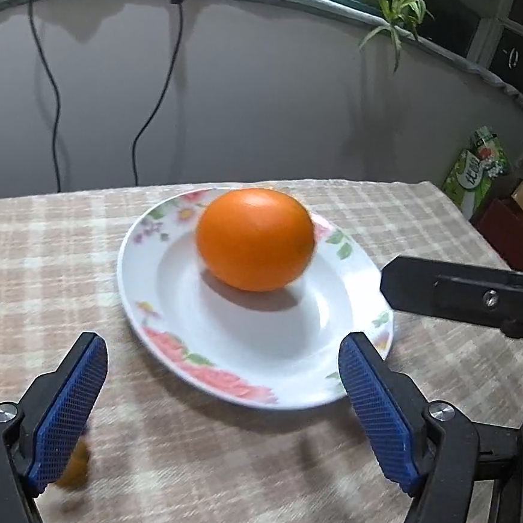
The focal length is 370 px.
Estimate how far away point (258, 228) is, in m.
0.21
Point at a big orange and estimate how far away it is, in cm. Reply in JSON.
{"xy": [255, 237], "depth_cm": 20.8}
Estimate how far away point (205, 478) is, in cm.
15.5
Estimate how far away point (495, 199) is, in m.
0.70
